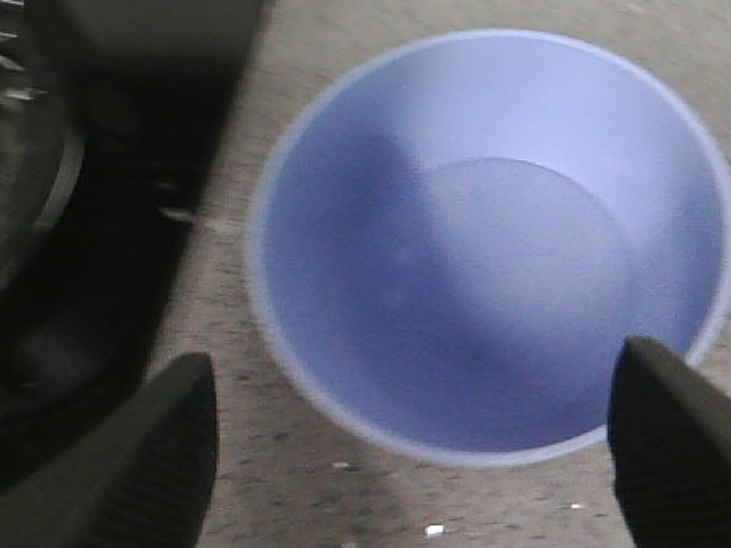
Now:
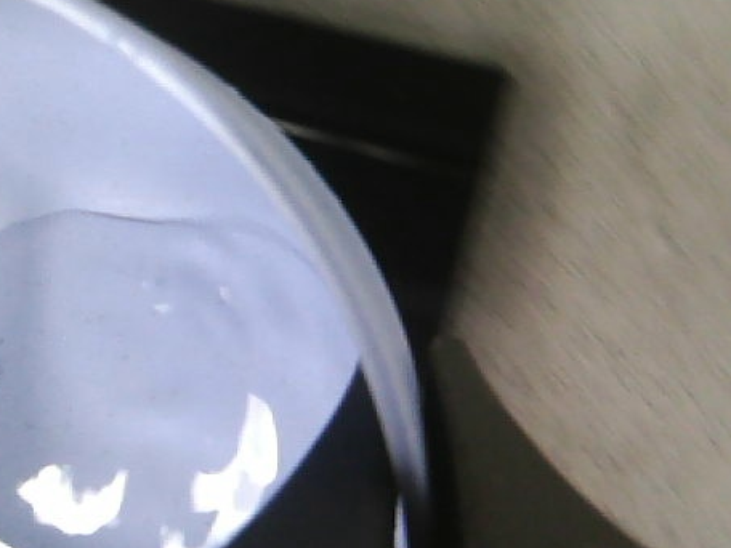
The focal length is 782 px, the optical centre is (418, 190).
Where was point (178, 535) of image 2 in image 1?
out of view
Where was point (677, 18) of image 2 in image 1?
out of view
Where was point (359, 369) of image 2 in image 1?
on the gripper
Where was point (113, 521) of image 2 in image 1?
out of view
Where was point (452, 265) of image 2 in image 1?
[226, 62]
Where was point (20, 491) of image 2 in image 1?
out of view
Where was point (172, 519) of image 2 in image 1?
out of view
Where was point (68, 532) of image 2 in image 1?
out of view
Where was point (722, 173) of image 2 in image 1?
out of view
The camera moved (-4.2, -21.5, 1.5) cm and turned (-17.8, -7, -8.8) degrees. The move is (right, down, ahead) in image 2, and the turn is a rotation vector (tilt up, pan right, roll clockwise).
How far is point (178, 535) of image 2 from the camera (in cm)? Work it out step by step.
Match in image 1: out of view, so can't triangulate
Estimated depth ≈ 14.4 cm
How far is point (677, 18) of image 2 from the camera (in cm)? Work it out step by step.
Match in image 1: out of view, so can't triangulate
Estimated depth ≈ 34.2 cm
